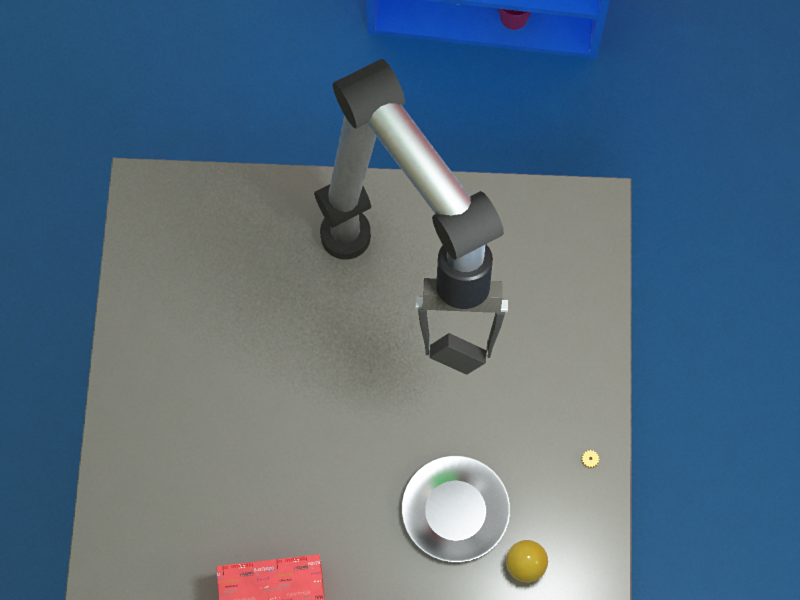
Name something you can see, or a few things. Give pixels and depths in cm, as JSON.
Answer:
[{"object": "ball", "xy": [527, 561], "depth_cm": 271.5}]

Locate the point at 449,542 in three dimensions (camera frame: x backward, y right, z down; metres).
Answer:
(-2.785, 0.079, 0.389)

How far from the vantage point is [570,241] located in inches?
116.63

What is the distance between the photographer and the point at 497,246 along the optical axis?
9.710 ft

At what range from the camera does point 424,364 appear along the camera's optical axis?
2.890 metres

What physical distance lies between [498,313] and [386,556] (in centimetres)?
56.8

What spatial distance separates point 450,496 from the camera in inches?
110.72

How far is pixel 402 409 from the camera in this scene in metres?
2.865

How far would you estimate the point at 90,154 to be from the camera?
381.9 centimetres

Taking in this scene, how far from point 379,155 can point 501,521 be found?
124.9 cm

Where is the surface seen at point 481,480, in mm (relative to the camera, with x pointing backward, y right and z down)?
(-2814, 132, 293)

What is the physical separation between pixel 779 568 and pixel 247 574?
129.5cm

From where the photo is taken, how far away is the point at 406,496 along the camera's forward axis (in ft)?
9.181

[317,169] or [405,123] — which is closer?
[405,123]

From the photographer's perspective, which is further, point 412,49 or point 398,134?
point 412,49

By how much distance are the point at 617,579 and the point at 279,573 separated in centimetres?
54.0

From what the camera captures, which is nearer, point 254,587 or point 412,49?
point 254,587

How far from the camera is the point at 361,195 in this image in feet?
9.133
